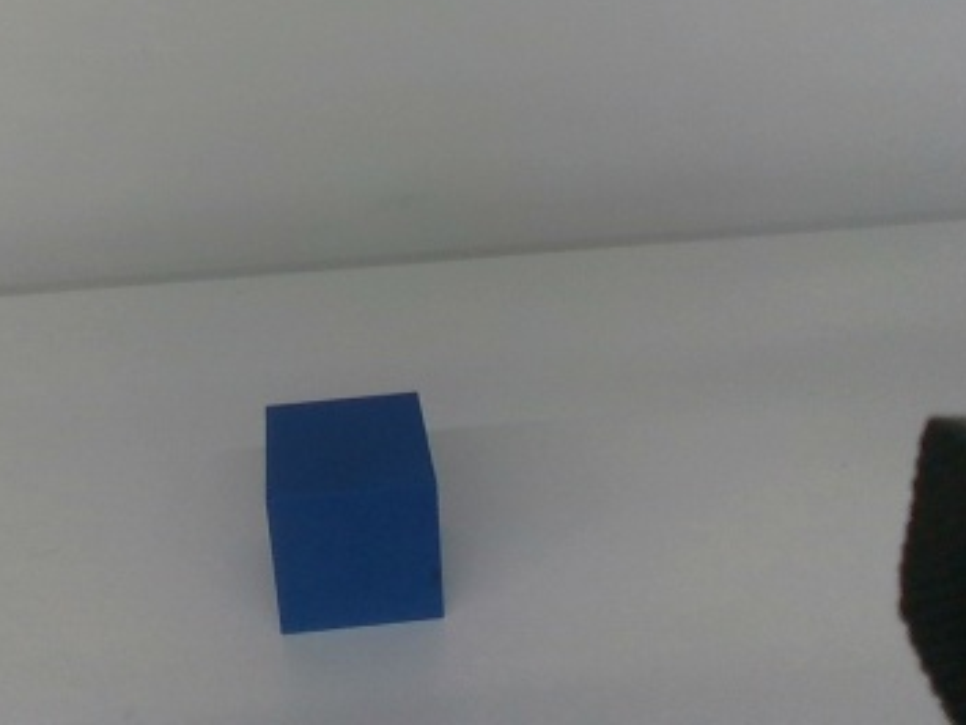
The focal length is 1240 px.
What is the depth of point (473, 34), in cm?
59.2
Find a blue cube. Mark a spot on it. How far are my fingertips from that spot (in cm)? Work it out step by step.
Where the fingertips would meet: pixel (408, 555), depth ≈ 11.9 cm
Blue cube: pixel (352, 503), depth ≈ 35.3 cm
Ahead = object depth - fingertip depth = 35.3 - 11.9 = 23.4 cm
Right of the fingertips ≈ -0.8 cm
Down from the fingertips ≈ 4.6 cm
Total distance = sqrt(ahead^2 + right^2 + down^2) = sqrt(23.4^2 + (-0.8)^2 + 4.6^2) = 23.9 cm
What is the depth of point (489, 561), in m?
0.400
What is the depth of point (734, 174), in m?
0.634
